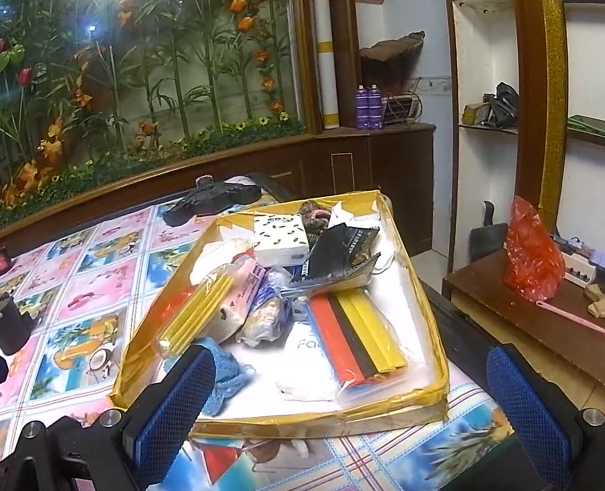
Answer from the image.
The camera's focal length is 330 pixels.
The camera is separated from point 232,146 by 1.53 meters.
Point 372,183 lies at roughly 1.61 meters from the camera.
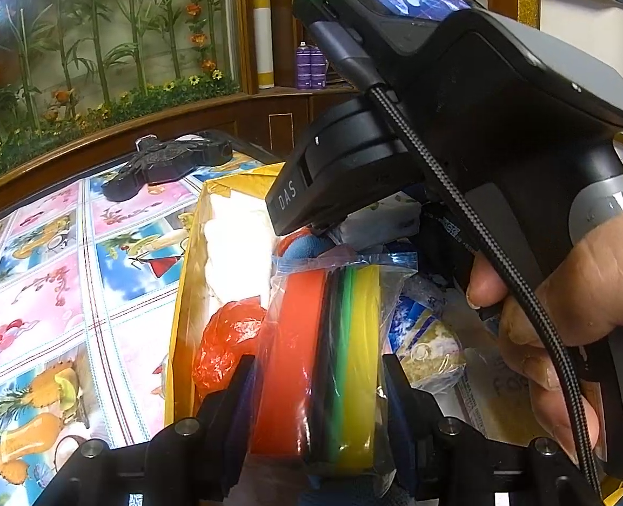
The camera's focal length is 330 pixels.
The camera is separated from point 186,215 by 0.33 meters.
Point 452,275 lies at roughly 0.17 meters from the camera.
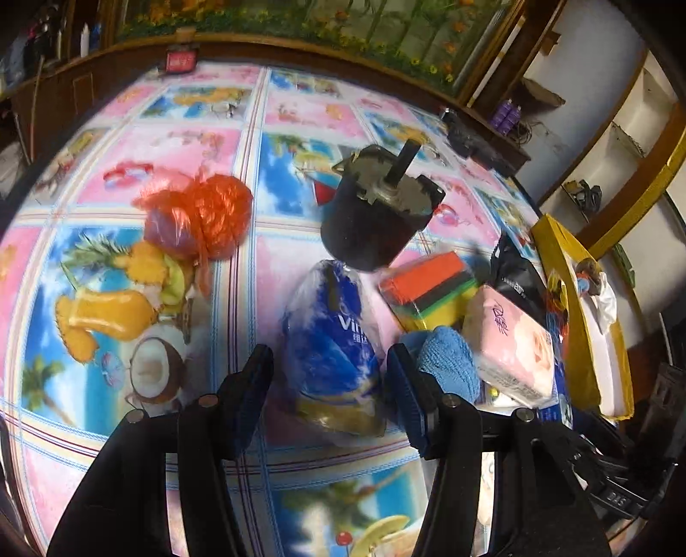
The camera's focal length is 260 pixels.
The camera is separated from point 301,291 by 0.13 meters.
Point 232,109 lies at roughly 0.24 meters from the camera.
